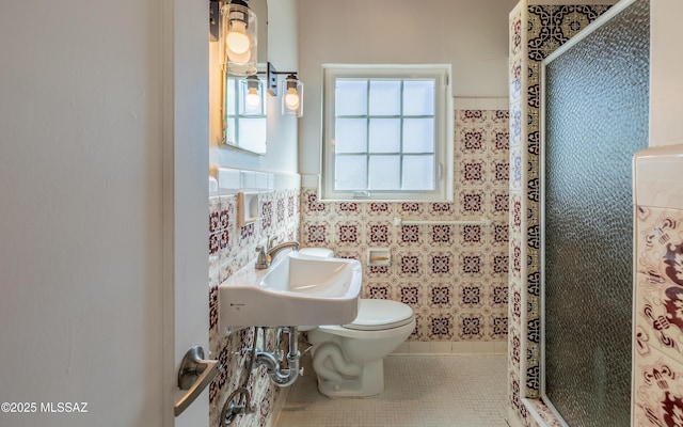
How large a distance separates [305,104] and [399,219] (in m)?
0.98

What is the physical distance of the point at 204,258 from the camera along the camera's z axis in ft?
1.82

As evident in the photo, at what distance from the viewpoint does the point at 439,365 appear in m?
2.16

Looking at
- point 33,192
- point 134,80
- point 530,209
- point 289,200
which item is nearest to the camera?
point 33,192

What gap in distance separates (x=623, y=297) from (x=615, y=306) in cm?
5

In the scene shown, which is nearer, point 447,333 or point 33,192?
point 33,192

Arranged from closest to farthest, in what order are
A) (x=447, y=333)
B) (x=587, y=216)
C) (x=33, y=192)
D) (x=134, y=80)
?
(x=33, y=192)
(x=134, y=80)
(x=587, y=216)
(x=447, y=333)

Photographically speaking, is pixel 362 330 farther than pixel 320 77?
No

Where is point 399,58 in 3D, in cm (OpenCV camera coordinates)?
(38, -101, 226)

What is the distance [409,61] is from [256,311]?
1.92 meters

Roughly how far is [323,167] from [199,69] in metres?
1.86

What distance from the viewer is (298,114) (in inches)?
66.7

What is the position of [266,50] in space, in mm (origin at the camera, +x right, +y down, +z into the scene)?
(-308, -666, 1418)

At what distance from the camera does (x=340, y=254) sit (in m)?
2.28

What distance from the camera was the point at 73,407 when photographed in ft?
1.07

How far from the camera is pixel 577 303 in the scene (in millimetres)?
1191

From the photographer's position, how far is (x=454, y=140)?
7.41 feet

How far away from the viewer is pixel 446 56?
7.41 ft

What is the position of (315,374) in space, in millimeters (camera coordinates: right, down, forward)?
(-154, 944, 2039)

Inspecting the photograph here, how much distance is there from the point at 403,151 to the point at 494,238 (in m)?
0.83

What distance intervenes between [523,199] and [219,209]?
1209 mm

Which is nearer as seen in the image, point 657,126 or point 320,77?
point 657,126

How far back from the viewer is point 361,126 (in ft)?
7.84
